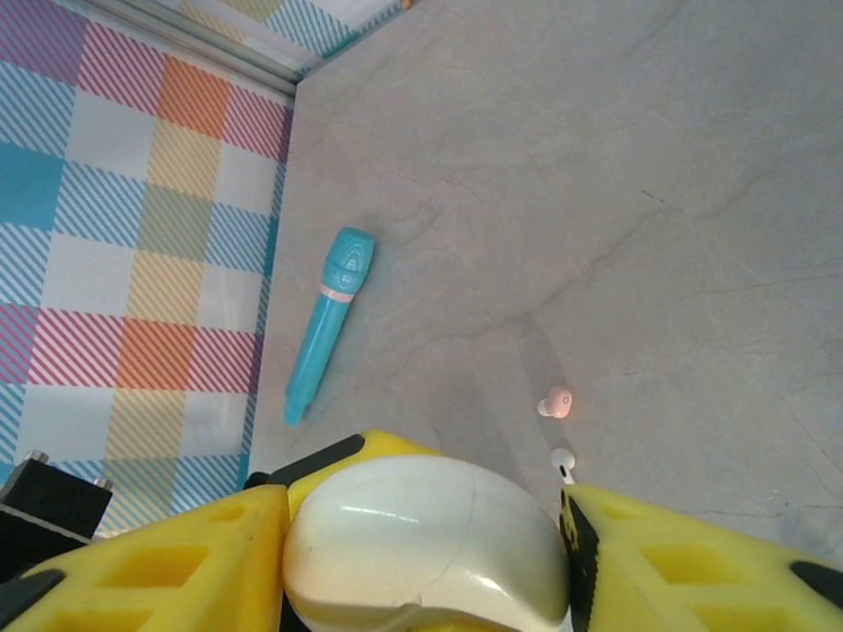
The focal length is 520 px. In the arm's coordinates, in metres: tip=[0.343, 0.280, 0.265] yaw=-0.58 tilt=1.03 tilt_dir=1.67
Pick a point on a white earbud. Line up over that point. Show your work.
White earbud: pixel (563, 461)
Where the gripper would land: (423, 512)
Error right in the picture ≈ -0.121 m (measured parallel to the ground, though from here the point appears right of the landing spot)
Error up in the picture ≈ 0.008 m
Picture right, in the arm's axes = (cos(yaw), sin(yaw)) = (cos(-0.58), sin(-0.58)) = (0.836, -0.548)
Picture up, in the arm's axes = (-sin(yaw), cos(yaw)) = (0.548, 0.836)
Move = error right * picture right + error up * picture up = -0.121 * (0.836, -0.548) + 0.008 * (0.548, 0.836) = (-0.097, 0.073) m
New position = tip + move = (0.343, 0.280) + (-0.097, 0.073) = (0.246, 0.353) m
Length of the move = sqrt((-0.097)^2 + 0.073^2) = 0.121 m
Lined up to begin with (within 0.02 m)? 0.121 >= 0.02, so no
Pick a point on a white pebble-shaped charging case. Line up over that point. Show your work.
White pebble-shaped charging case: pixel (422, 533)
Where the gripper would land: (423, 512)
Error right in the picture ≈ 0.008 m
Error up in the picture ≈ -0.002 m
Picture right, in the arm's axes = (cos(yaw), sin(yaw)) = (cos(-0.58), sin(-0.58)) = (0.836, -0.548)
Picture up, in the arm's axes = (-sin(yaw), cos(yaw)) = (0.548, 0.836)
Move = error right * picture right + error up * picture up = 0.008 * (0.836, -0.548) + (-0.002) * (0.548, 0.836) = (0.006, -0.006) m
New position = tip + move = (0.343, 0.280) + (0.006, -0.006) = (0.349, 0.274) m
Length of the move = sqrt(0.006^2 + (-0.006)^2) = 0.008 m
Lined up to begin with (within 0.02 m)? 0.008 < 0.02, so yes
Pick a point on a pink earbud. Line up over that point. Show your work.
Pink earbud: pixel (556, 402)
Where the gripper would land: (423, 512)
Error right in the picture ≈ -0.119 m (measured parallel to the ground, though from here the point appears right of the landing spot)
Error up in the picture ≈ 0.046 m
Picture right, in the arm's axes = (cos(yaw), sin(yaw)) = (cos(-0.58), sin(-0.58)) = (0.836, -0.548)
Picture up, in the arm's axes = (-sin(yaw), cos(yaw)) = (0.548, 0.836)
Move = error right * picture right + error up * picture up = -0.119 * (0.836, -0.548) + 0.046 * (0.548, 0.836) = (-0.074, 0.104) m
New position = tip + move = (0.343, 0.280) + (-0.074, 0.104) = (0.269, 0.384) m
Length of the move = sqrt((-0.074)^2 + 0.104^2) = 0.128 m
Lined up to begin with (within 0.02 m)? 0.128 >= 0.02, so no
